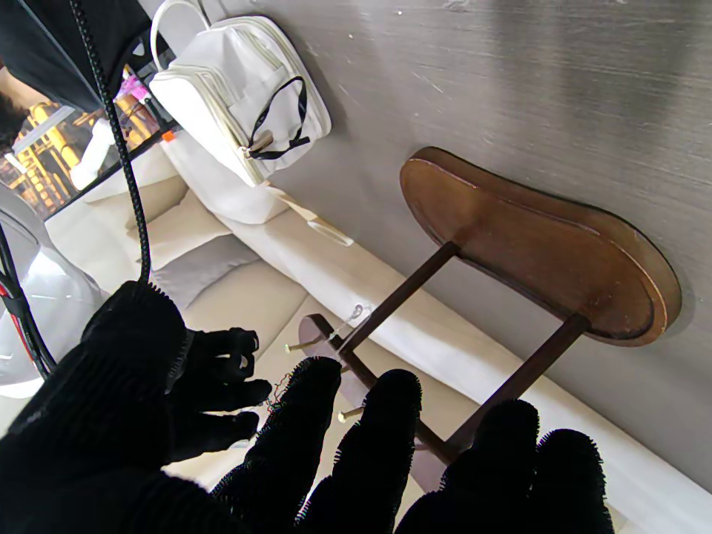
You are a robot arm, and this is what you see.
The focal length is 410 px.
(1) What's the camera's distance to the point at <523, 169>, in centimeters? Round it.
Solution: Looks like 27 cm.
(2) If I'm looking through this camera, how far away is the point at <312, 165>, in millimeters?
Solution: 631 mm from the camera.
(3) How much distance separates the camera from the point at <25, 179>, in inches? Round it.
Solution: I'd say 53 in.
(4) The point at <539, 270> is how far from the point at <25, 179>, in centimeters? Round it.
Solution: About 170 cm, straight-line.
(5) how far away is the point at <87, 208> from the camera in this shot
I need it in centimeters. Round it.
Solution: Roughly 71 cm.
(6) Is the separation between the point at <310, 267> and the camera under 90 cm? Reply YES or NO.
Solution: YES.
